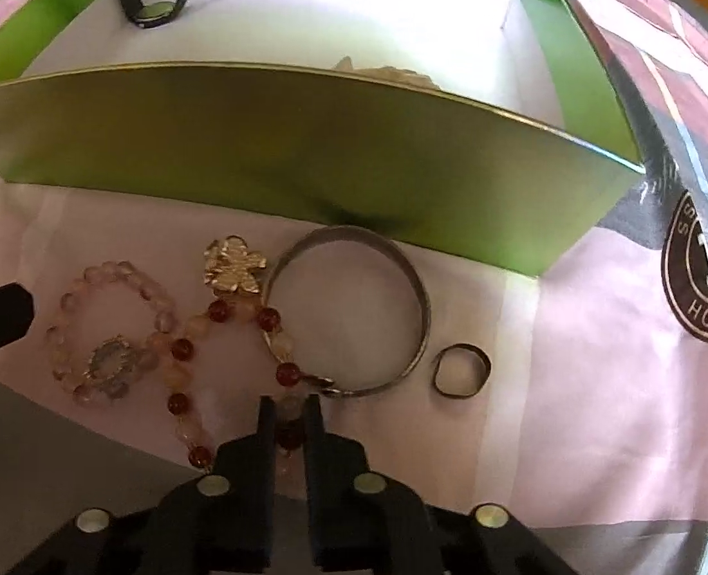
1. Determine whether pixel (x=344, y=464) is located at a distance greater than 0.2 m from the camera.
nope
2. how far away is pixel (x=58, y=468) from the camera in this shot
0.104 m
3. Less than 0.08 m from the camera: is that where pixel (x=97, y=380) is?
nope
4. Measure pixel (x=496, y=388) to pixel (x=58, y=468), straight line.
0.163 m
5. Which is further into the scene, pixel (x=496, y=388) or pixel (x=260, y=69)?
pixel (x=496, y=388)
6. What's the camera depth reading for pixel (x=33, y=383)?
0.114 m
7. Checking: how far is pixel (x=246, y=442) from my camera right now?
0.091 m
